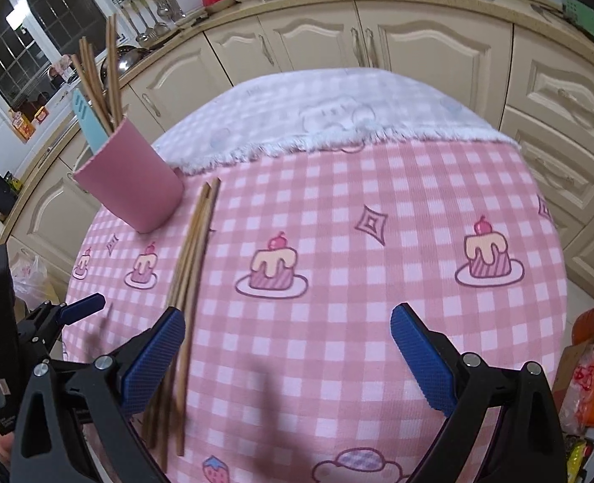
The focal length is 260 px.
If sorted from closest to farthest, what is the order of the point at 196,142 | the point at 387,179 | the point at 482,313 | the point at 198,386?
the point at 482,313
the point at 198,386
the point at 387,179
the point at 196,142

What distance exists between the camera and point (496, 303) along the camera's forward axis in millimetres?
123

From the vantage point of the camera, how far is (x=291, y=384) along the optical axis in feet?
0.46

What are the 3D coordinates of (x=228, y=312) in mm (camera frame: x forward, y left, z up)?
(179, 49, -52)

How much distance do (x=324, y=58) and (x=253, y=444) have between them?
0.92m

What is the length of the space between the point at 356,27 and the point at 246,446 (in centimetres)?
83.3

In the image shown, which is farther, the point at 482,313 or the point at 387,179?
the point at 387,179

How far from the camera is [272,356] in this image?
0.15 meters

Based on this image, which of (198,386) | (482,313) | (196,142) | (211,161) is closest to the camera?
(482,313)

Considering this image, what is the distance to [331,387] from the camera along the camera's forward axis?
134 mm

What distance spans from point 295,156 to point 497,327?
0.22m

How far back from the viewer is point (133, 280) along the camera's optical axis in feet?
0.74

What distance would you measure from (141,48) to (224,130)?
112.8cm

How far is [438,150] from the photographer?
0.19 m

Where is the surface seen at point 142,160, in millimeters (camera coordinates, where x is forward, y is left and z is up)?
(208, 148, 77)

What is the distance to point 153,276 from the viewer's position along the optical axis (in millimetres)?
220

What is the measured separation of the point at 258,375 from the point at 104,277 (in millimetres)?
230

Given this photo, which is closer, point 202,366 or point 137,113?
point 202,366

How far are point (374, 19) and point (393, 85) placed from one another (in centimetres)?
44.3

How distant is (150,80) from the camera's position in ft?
2.71

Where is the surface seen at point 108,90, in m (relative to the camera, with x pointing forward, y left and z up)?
(0.177, 0.191, 0.153)

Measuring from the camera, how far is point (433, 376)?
73mm

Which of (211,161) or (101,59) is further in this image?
(101,59)
